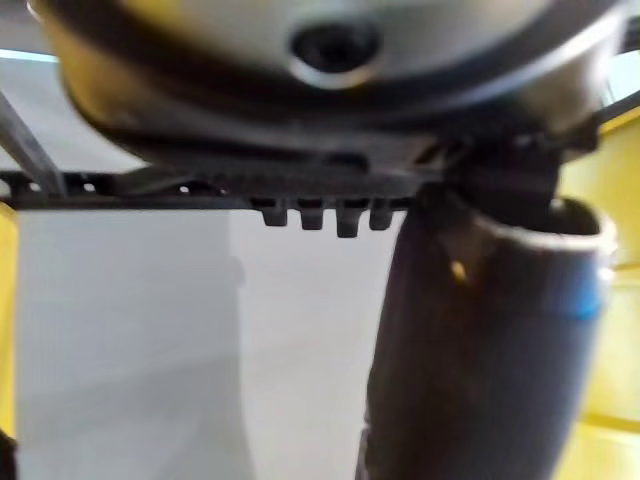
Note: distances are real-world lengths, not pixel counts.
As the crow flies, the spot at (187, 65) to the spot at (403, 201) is 7.2 cm.
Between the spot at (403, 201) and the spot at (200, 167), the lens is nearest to the spot at (200, 167).
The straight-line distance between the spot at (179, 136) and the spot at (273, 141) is 1.6 cm.
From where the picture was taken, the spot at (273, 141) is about 5.1 cm away.
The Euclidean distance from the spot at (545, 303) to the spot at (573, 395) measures 2.0 cm.
